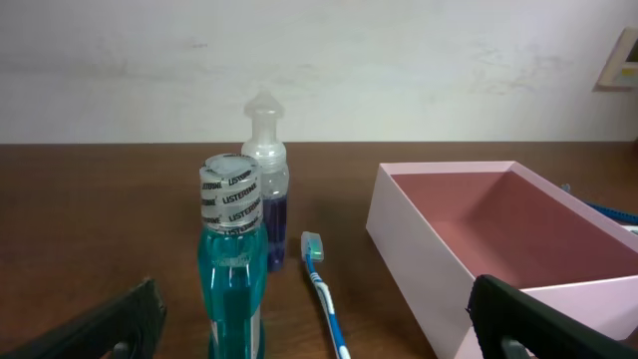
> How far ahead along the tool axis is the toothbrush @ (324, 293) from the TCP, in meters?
0.16 meters
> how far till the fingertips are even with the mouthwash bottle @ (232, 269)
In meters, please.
0.05 meters
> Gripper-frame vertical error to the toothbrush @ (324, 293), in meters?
0.16 meters down
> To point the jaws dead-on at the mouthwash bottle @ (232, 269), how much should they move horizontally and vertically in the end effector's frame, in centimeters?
4 centimeters left and 4 centimeters down
